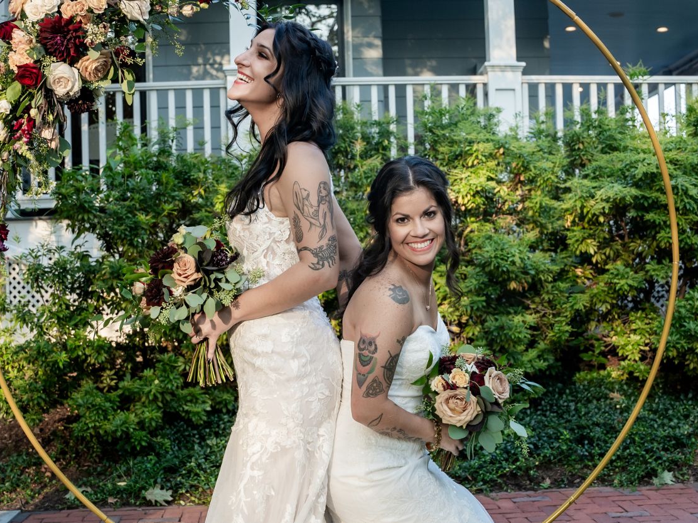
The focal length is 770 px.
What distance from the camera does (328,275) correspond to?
104 inches

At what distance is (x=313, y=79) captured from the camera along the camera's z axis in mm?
2854

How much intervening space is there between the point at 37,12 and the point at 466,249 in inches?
211

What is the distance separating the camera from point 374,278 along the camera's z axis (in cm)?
272

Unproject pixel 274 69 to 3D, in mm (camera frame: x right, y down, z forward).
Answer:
(-273, -703, 2810)

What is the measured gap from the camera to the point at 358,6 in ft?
38.2

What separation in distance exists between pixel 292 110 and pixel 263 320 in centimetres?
77

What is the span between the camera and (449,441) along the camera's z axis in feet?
9.01

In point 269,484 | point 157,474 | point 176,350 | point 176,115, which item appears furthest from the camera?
point 176,115

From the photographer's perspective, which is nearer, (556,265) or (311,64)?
(311,64)

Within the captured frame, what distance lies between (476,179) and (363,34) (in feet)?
17.0

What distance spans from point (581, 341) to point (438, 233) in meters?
5.41

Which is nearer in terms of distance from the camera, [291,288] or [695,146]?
[291,288]

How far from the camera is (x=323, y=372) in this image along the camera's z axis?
273cm

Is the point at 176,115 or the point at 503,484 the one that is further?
the point at 176,115

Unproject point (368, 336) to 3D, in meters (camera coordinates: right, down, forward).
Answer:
(0.07, 0.25, 2.59)

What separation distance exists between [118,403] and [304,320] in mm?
4073

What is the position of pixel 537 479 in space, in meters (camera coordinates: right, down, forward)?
(1.47, 1.70, 5.99)

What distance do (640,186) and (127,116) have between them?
679 cm

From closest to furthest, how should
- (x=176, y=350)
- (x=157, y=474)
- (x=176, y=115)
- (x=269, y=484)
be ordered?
(x=269, y=484)
(x=157, y=474)
(x=176, y=350)
(x=176, y=115)

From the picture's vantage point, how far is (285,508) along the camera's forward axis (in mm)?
2586

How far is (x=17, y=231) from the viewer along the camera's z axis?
8.44 meters

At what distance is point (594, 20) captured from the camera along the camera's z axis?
15.1m
